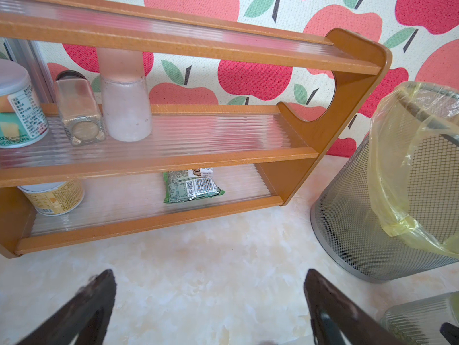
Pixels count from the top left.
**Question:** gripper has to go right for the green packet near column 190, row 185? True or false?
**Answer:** false

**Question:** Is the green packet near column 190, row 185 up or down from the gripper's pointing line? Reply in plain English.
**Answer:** In the tool frame, the vertical direction toward the green packet near column 190, row 185 is down.

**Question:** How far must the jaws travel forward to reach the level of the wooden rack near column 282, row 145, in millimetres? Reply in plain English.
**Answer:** Ignoring sideways offset, the wooden rack near column 282, row 145 is ahead of the fingertips along the approach axis by 255 millimetres.

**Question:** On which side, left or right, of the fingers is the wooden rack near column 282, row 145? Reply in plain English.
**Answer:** To grasp the wooden rack near column 282, row 145, the jaws have to slide right.

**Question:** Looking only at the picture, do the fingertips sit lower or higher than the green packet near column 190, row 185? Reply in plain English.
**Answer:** In the picture, the fingertips appear lower than the green packet near column 190, row 185.

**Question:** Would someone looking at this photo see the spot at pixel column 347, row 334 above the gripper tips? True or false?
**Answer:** False.

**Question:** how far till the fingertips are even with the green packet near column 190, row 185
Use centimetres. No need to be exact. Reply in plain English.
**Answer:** To be level with the green packet near column 190, row 185, the gripper must still advance 27 centimetres.

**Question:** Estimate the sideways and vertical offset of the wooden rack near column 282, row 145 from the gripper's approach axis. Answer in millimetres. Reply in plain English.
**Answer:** Aligning the claw with the wooden rack near column 282, row 145 in the end effector's frame takes 125 millimetres to the right and 29 millimetres down.

